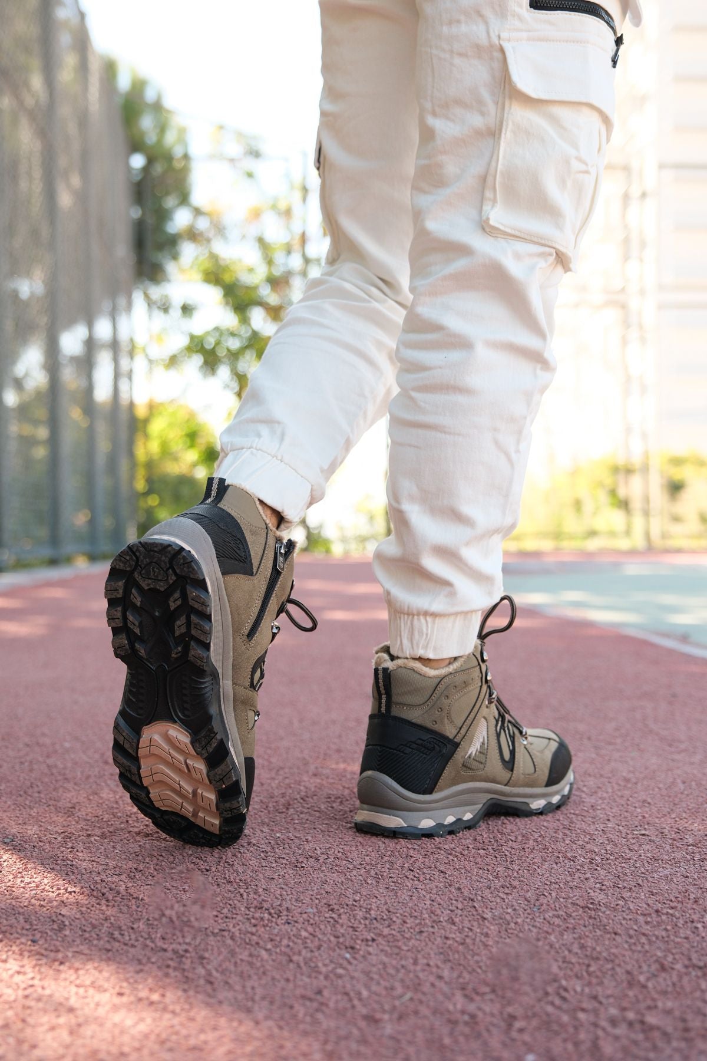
sensor-to-black rubber outsole located at (171, 680) distance = 112.3 cm
the beige suede boot located at (197, 660) overall length = 27.5 cm
est. distance the beige suede boot located at (197, 660) to the black shoelace located at (486, 675) = 30.4 cm
camera range to the beige suede boot located at (197, 660) = 111.7 cm
